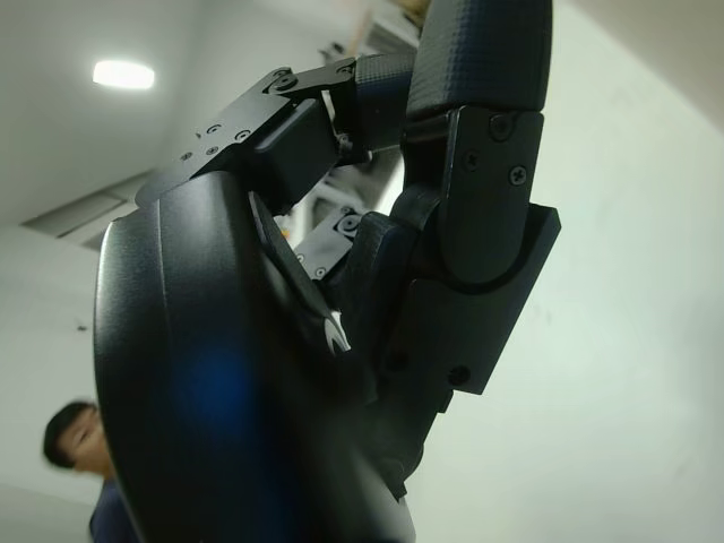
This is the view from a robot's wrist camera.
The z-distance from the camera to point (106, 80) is 2665 millimetres.
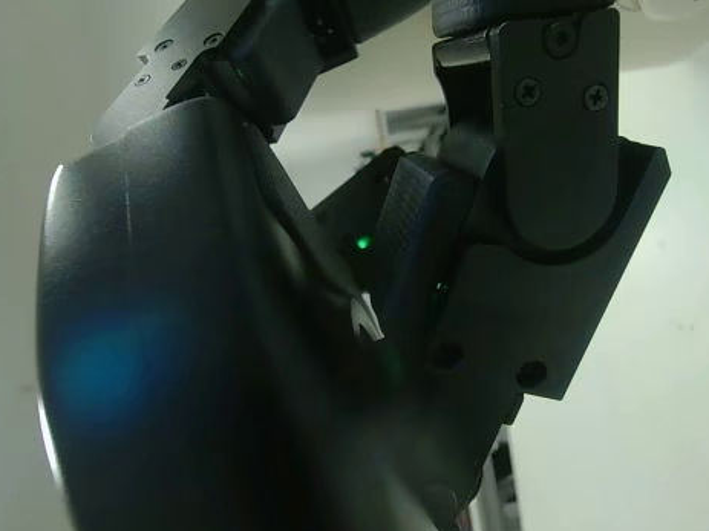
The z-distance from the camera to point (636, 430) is 264 millimetres.
